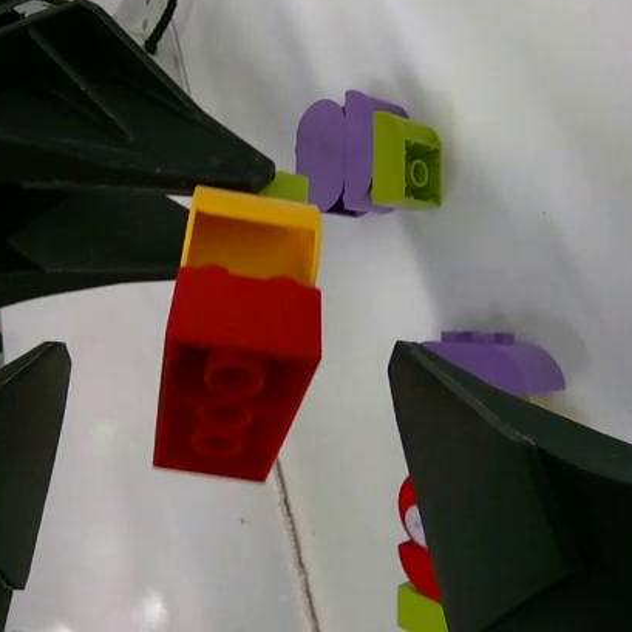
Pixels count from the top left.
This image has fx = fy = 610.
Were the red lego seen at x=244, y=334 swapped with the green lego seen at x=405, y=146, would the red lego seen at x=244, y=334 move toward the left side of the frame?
no

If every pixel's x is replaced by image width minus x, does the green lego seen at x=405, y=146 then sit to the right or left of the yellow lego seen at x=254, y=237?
left

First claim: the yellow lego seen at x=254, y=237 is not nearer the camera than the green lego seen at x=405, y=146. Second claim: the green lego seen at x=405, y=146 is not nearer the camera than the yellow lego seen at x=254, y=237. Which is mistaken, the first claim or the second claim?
the first claim

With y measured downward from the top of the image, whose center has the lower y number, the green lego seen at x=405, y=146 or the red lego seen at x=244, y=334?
the green lego

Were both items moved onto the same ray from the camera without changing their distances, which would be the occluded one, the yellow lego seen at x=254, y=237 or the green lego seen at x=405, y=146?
the green lego

